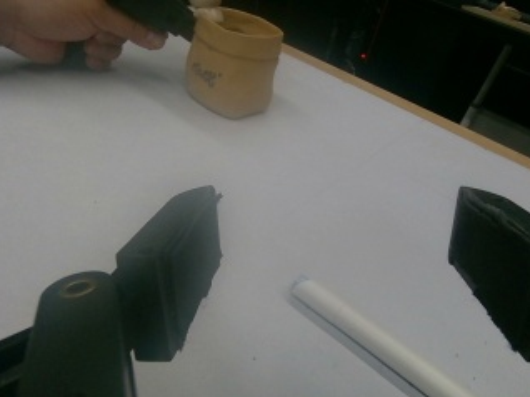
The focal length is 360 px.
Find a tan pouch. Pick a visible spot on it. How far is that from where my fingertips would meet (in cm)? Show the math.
Where the fingertips would meet: at (334, 221), depth ≈ 11.2 cm
Tan pouch: at (237, 45), depth ≈ 29.2 cm
Forward = object depth - fingertip depth = 29.2 - 11.2 = 18.0 cm
Right of the fingertips ≈ -6.4 cm
Down from the fingertips ≈ -13.1 cm
Total distance = sqrt(forward^2 + right^2 + down^2) = sqrt(18.0^2 + (-6.4)^2 + (-13.1)^2) = 23.2 cm
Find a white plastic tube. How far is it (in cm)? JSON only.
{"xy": [395, 356], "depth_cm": 17.5}
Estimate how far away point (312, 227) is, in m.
0.24
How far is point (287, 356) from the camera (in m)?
0.17
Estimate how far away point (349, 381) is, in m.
0.17
